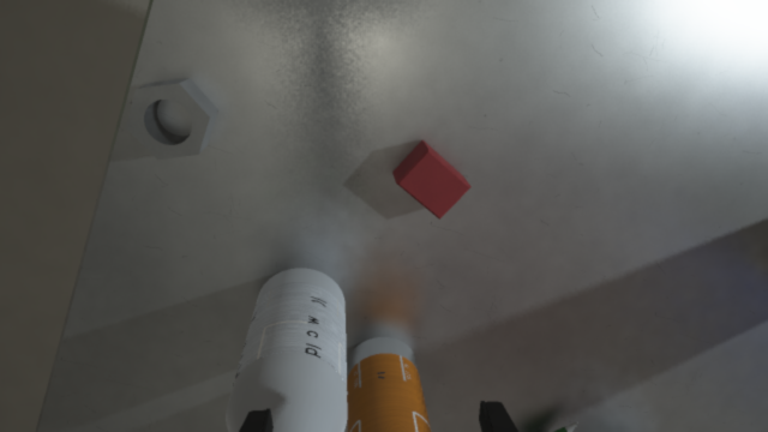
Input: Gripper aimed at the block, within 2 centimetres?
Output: no
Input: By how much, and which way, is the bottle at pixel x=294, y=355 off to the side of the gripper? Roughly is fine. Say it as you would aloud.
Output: three centimetres left
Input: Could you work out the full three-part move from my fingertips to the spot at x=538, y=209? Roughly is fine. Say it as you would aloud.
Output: nine centimetres right, zero centimetres up, thirteen centimetres forward
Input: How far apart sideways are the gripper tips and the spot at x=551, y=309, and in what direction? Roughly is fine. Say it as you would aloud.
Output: eleven centimetres right
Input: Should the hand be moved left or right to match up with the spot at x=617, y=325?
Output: right
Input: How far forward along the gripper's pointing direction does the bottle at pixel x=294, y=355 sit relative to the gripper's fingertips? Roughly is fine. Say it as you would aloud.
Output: five centimetres
